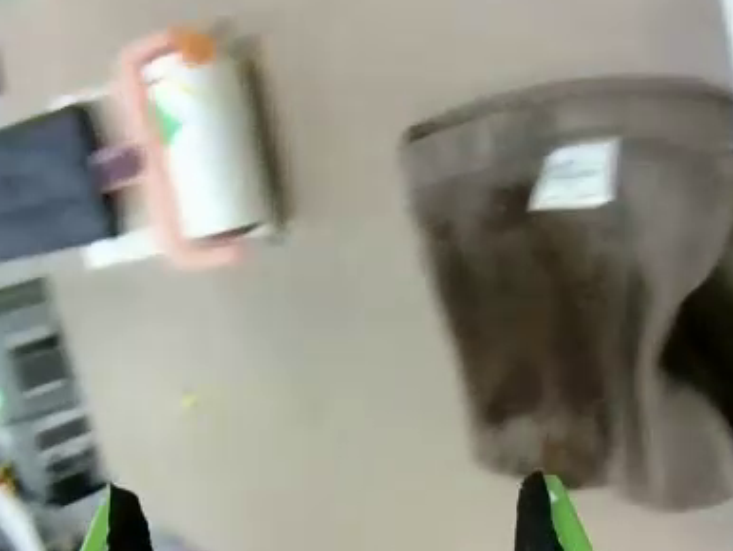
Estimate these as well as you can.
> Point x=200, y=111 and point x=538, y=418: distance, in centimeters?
23.2 centimeters
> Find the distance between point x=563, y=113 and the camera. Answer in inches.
9.8 inches
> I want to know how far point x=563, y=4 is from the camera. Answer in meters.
0.247 meters
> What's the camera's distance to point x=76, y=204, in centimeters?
37.9 centimeters
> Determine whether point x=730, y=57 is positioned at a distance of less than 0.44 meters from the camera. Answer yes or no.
yes
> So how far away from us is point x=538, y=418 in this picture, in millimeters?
292 millimeters
